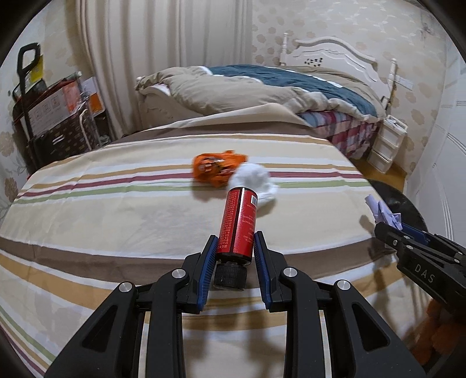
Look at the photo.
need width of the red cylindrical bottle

It's about 0.8 inches across.

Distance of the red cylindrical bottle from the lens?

3.9 inches.

